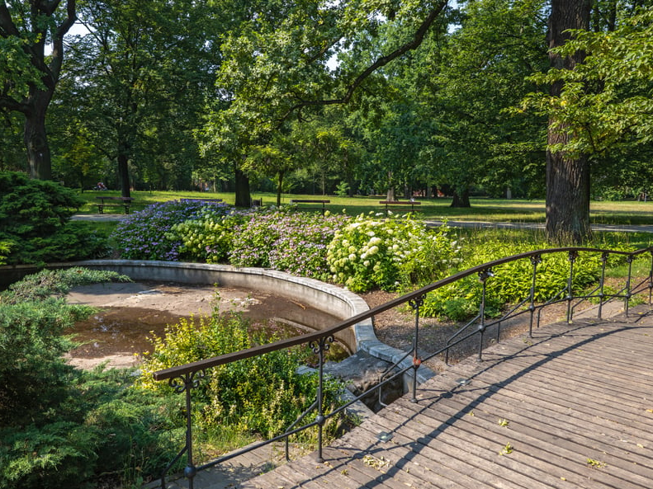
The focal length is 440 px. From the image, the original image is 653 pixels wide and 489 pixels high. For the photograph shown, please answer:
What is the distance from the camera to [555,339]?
567cm

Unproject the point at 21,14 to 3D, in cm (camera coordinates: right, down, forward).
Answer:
(-1092, -826, 1519)

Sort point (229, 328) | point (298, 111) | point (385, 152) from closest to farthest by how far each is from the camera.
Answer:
point (229, 328), point (298, 111), point (385, 152)

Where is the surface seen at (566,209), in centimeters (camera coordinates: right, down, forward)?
(561, -83, 1043)

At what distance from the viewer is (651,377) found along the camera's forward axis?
15.0 ft

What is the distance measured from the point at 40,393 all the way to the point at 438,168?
79.0ft

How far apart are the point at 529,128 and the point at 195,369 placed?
1860 centimetres

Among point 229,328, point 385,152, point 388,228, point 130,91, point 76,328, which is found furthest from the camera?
point 385,152

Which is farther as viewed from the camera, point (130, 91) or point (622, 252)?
point (130, 91)

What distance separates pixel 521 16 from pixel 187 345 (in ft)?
57.7

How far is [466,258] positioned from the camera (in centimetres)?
934

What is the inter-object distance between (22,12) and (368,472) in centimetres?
1916

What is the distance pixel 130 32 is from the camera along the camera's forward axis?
24295mm

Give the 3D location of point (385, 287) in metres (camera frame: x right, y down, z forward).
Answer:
(1.19, 0.86, 8.84)

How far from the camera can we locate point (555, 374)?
4573 mm

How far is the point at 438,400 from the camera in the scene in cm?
409

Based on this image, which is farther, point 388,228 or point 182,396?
point 388,228

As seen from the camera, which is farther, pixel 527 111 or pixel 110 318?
pixel 527 111

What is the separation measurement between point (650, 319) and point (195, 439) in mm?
6933

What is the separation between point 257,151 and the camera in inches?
715

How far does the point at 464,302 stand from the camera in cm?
724

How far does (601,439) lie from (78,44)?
27.6m

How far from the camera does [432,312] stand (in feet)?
24.3
